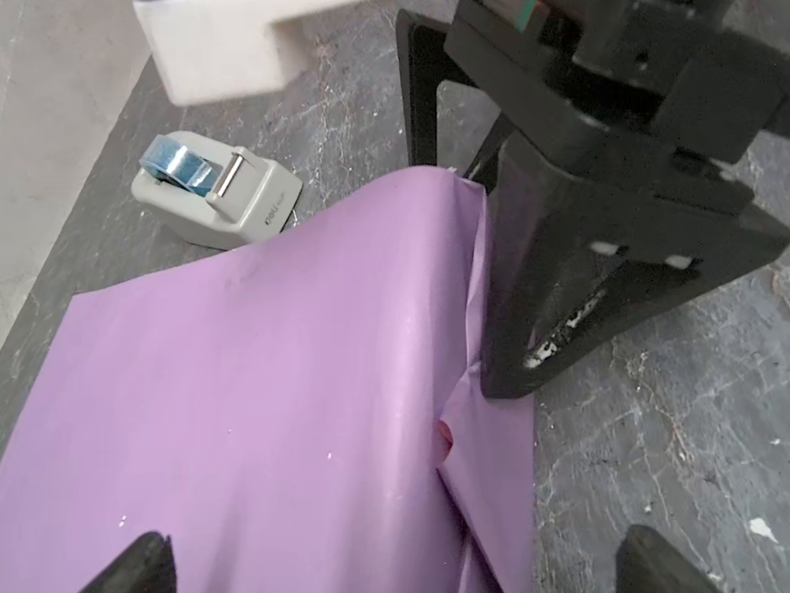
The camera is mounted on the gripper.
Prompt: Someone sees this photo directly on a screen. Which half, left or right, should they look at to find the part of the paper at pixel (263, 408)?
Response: left

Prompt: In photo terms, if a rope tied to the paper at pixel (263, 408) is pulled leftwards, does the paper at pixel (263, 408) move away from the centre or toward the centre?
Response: away from the centre

